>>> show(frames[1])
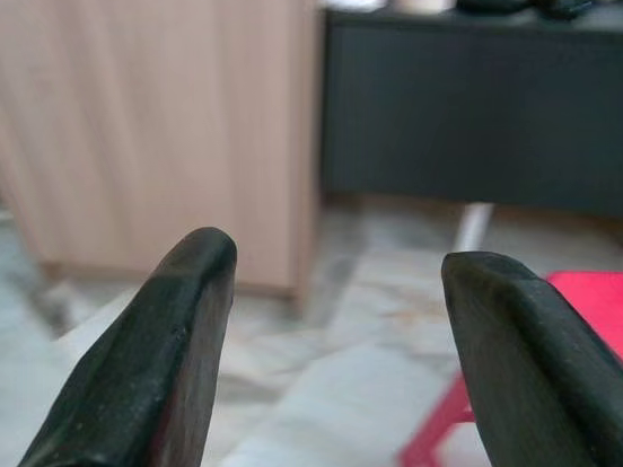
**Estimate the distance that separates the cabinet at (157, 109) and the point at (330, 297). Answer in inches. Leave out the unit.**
20.7

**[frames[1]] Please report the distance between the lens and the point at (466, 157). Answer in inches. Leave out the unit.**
34.1

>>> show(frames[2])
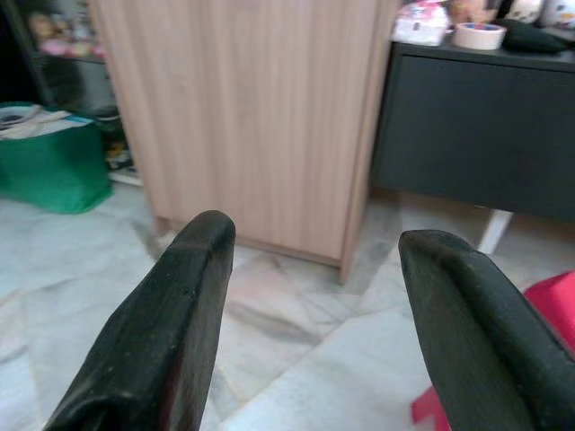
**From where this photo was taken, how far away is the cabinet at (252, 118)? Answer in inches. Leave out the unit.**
29.5

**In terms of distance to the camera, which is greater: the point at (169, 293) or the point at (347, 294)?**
point at (347, 294)

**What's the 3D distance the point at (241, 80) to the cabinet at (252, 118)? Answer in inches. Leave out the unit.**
3.1

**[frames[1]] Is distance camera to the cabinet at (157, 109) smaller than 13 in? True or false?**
False

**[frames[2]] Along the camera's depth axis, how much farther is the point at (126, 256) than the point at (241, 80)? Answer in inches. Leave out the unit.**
12.2

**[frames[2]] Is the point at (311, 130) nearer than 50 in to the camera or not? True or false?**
True

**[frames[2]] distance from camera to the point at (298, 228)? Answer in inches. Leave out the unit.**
35.1

